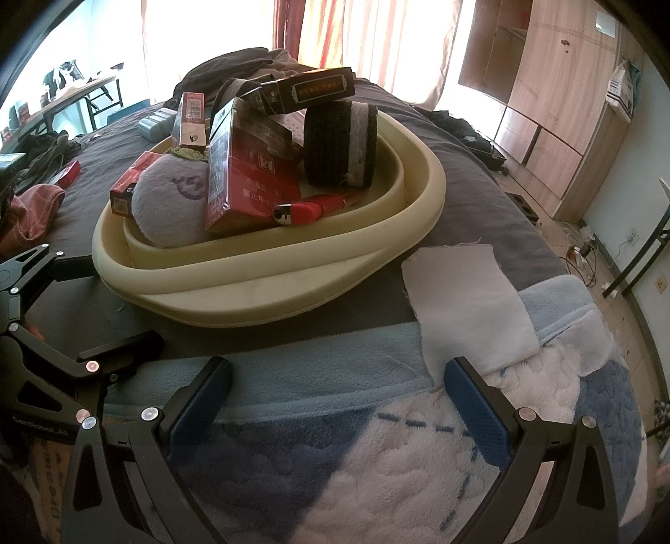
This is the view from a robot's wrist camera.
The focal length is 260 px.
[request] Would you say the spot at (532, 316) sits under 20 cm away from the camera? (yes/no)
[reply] yes
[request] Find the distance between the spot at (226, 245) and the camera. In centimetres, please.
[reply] 11 cm from the camera.
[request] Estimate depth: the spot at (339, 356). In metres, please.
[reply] Looks like 0.11 m.
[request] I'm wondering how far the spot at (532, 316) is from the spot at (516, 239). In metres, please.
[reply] I get 0.07 m.
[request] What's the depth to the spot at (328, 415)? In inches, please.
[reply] Looks like 4 in.
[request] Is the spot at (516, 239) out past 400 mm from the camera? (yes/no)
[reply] no
